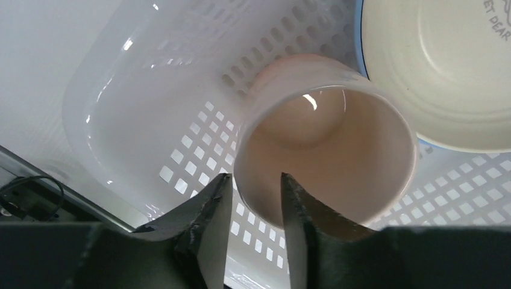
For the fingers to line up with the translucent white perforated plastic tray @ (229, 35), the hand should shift 1.5cm to the left.
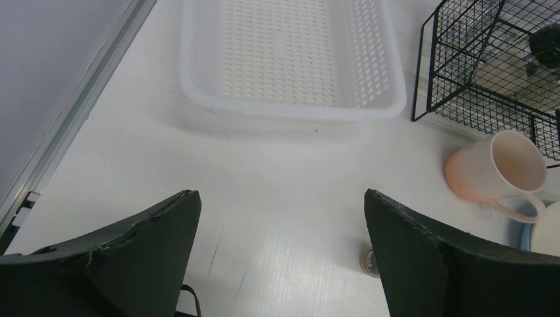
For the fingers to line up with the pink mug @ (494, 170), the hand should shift 27.1cm to the right.
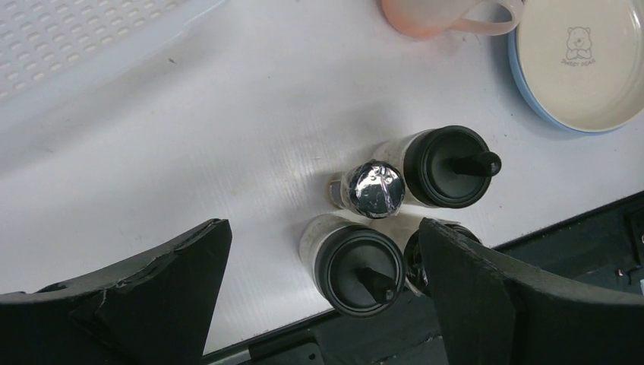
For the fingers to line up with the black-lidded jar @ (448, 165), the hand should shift 8.8cm to the right.
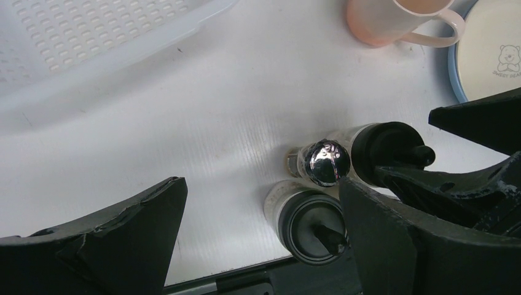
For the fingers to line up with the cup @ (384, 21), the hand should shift 13.2cm to the right.
